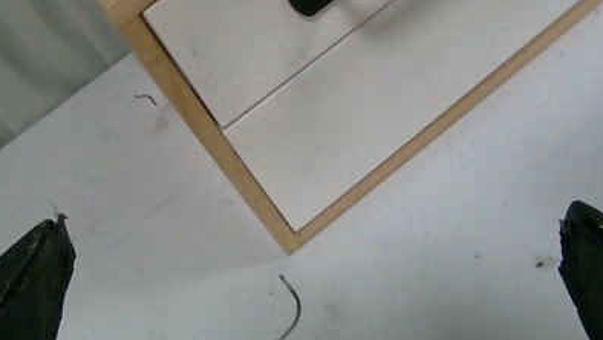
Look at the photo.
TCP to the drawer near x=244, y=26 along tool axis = 18.3 centimeters
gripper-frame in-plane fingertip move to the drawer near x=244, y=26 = Left 0.7 centimeters, then down 5.2 centimeters
